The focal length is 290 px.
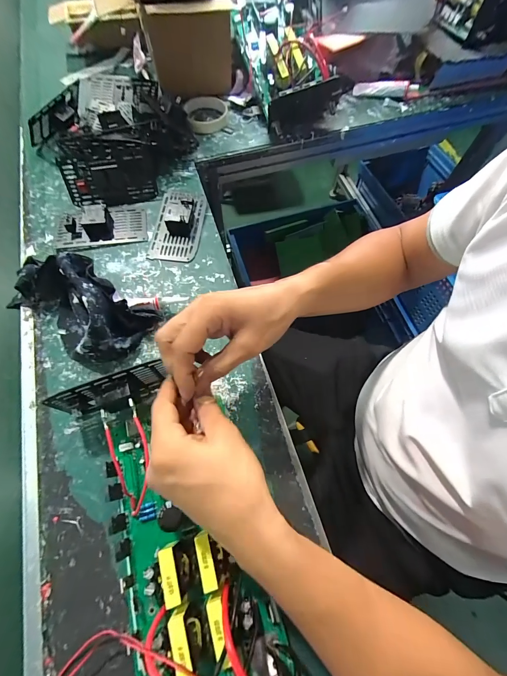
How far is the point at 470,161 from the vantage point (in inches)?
31.34

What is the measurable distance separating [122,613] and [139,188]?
1.754ft

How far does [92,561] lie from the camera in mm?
283

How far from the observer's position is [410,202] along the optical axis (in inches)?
53.08

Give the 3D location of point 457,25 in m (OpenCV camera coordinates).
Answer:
(0.395, -0.606, 0.566)

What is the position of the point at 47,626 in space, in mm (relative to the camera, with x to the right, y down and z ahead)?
(-189, 264, 267)

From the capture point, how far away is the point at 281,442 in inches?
13.11

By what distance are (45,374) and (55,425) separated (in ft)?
0.217

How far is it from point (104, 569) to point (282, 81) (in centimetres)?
73.2

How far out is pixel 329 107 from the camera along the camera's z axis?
0.530 meters

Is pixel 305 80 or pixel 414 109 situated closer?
pixel 305 80

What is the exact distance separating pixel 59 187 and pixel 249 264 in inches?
26.56

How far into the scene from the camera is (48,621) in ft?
0.879

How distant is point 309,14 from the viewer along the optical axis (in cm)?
55.1

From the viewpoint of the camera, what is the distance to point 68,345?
14.61 inches

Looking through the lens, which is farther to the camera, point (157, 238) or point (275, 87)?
point (275, 87)

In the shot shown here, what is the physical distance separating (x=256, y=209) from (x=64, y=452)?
134.1cm

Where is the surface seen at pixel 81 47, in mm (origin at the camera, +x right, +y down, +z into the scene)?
(-372, -629, 631)

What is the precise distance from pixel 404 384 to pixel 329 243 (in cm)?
86.9

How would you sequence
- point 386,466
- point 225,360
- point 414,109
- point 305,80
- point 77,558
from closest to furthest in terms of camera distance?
point 225,360 < point 77,558 < point 386,466 < point 305,80 < point 414,109

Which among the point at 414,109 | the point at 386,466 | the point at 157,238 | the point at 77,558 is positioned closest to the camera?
the point at 77,558

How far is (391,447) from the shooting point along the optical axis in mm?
351

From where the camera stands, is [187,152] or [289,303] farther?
[187,152]
